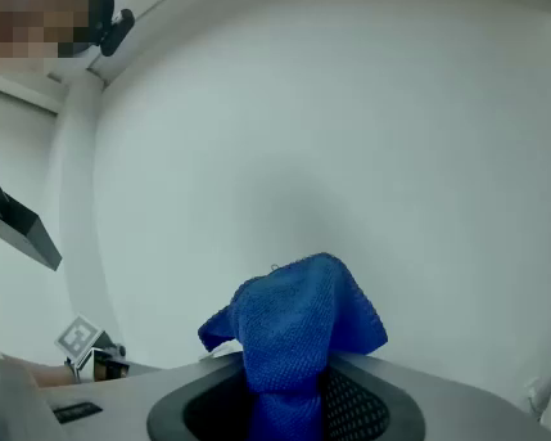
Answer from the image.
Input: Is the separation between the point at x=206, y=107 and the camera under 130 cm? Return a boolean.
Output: true
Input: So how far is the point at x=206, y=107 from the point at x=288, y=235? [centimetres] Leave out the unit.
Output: 64.9
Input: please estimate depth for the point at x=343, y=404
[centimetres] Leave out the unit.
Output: 5.7
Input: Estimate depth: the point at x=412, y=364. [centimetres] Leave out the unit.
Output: 41.4
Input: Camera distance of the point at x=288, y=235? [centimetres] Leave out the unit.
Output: 60.2
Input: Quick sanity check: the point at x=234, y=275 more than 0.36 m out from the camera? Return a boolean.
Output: true
